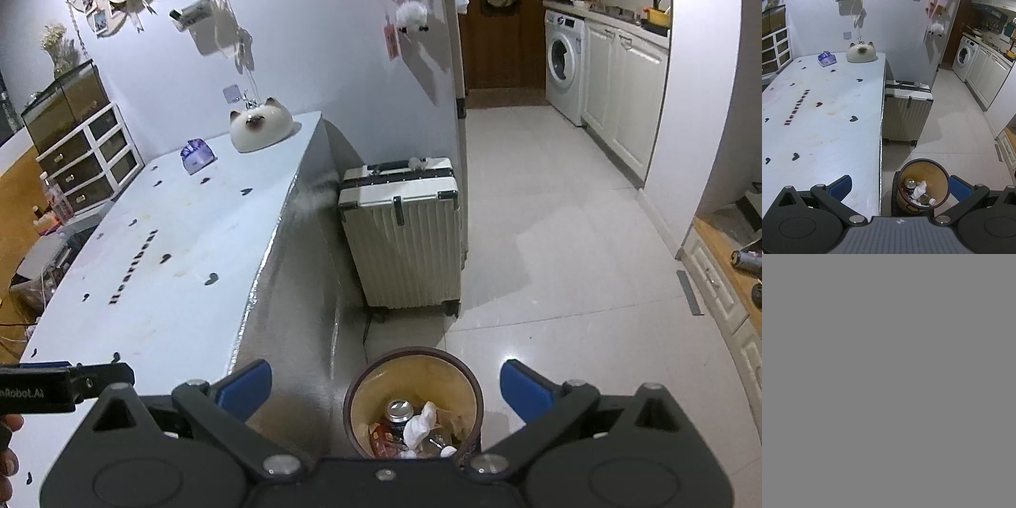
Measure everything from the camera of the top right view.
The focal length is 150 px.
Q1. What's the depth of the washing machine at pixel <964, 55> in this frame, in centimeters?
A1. 230.0

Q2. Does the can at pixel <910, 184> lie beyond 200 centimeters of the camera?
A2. no

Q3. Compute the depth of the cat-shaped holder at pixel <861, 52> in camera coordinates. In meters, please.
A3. 0.743

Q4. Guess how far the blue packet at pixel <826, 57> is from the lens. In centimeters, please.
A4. 72.4

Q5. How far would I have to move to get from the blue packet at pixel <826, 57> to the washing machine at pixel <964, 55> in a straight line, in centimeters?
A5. 258.6

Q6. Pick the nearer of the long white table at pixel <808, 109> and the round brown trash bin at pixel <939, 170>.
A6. long white table

